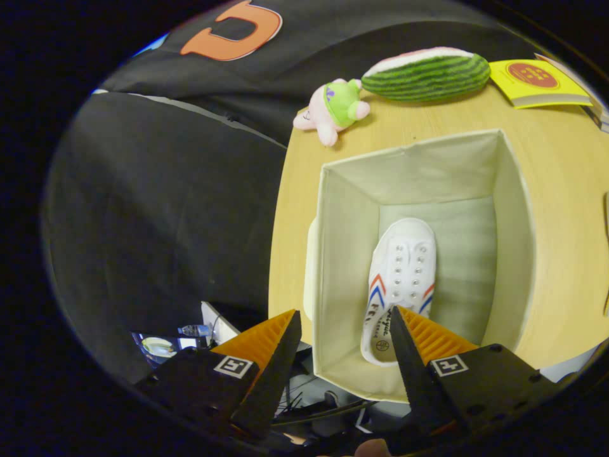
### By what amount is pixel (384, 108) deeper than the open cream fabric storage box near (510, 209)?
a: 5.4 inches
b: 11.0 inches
b

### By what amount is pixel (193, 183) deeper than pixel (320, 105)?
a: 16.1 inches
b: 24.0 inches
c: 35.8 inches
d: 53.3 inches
a

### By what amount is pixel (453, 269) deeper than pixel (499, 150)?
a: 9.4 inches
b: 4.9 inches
b

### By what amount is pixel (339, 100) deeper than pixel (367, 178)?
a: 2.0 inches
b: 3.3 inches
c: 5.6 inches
c

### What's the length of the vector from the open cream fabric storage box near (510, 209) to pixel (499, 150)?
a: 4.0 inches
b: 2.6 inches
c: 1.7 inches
b

